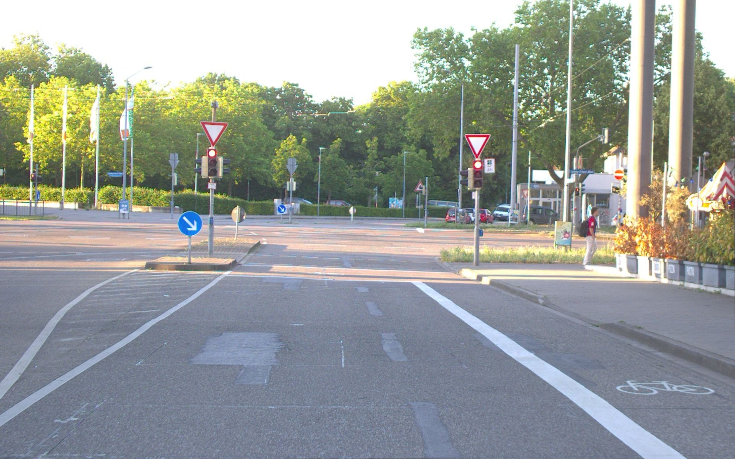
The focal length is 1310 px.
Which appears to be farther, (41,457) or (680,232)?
(680,232)

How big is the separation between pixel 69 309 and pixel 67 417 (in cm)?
987

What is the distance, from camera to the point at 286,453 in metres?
8.15

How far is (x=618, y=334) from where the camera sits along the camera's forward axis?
16.5m

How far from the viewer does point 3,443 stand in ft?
27.3

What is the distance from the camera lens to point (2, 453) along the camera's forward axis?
8077mm

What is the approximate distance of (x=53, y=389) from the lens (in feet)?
35.4

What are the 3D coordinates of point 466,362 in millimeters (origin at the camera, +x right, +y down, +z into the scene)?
(1038, 1392, 13362)

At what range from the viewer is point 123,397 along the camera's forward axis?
10.4m

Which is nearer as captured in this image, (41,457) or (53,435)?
(41,457)

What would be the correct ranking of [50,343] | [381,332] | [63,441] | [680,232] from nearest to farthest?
[63,441]
[50,343]
[381,332]
[680,232]

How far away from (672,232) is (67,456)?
22343 millimetres

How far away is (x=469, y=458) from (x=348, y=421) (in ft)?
5.11

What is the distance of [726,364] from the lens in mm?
12235

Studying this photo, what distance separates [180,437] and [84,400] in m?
1.76

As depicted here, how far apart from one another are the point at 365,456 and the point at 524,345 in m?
7.00

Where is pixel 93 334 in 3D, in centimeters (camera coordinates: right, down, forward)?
(-324, 129, 1562)

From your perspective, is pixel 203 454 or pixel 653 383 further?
pixel 653 383

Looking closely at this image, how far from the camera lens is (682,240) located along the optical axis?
1055 inches

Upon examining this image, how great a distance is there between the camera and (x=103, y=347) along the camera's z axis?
46.6 ft

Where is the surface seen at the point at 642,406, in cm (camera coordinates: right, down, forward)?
(216, 141, 1021)

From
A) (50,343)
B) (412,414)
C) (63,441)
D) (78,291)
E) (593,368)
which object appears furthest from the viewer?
(78,291)

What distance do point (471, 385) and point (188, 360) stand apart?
3231 millimetres
